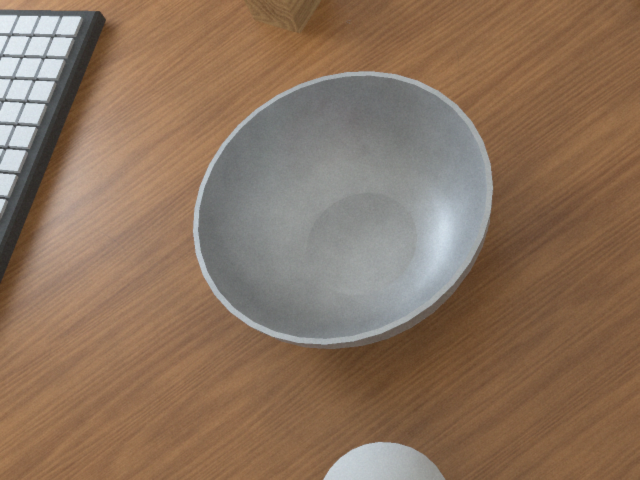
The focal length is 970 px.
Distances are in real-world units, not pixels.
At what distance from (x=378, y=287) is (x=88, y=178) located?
227 mm

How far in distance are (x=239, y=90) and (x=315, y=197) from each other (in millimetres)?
111

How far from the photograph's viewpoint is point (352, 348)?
0.55 metres

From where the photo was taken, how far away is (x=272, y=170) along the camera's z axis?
0.59m

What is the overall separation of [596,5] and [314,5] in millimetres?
187

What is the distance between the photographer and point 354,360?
0.55 metres

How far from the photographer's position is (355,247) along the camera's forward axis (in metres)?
0.57

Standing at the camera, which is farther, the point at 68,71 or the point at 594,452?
the point at 68,71

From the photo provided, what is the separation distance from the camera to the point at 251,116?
22.42 inches

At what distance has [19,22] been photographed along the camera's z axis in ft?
2.38

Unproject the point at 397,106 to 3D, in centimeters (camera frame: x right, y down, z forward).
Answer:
(4.5, -7.8, 56.9)

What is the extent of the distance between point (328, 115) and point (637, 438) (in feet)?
0.83

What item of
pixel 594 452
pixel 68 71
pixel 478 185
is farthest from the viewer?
pixel 68 71

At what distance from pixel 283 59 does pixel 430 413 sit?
269mm

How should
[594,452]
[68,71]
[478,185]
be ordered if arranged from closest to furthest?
[594,452]
[478,185]
[68,71]

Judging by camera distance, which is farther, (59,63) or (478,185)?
(59,63)

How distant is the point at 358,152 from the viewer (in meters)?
0.59

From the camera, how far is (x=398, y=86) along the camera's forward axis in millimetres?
556

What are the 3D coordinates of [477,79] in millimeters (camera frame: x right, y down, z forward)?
(98, -100, 607)

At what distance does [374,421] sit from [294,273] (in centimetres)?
10.2

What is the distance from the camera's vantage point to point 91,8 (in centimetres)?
73.4

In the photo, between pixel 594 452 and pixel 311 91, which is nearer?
pixel 594 452

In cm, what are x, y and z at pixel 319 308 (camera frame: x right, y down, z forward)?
(0.0, 3.9, 55.8)
